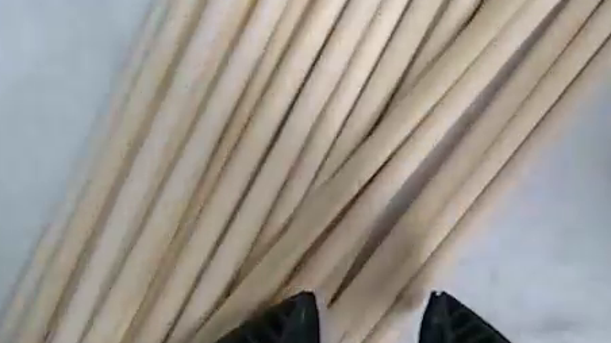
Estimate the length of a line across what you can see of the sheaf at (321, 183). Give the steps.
Real size ≈ 9.1 cm
Opposite edges: (140, 37), (431, 271)
Size in pixels = √((431 − 140)² + (271 − 37)²) = 373 px
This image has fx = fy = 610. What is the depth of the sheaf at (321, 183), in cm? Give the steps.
Depth = focal length × real size ÷ size in pixels = 610 × 9.1 ÷ 373 = 14.9 cm
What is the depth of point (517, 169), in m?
0.15
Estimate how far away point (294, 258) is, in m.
0.15
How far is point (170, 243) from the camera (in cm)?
15.3
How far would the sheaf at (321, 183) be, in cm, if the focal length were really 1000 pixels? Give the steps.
Depth = focal length × real size ÷ size in pixels = 1000 × 9.1 ÷ 373 = 24.4 cm
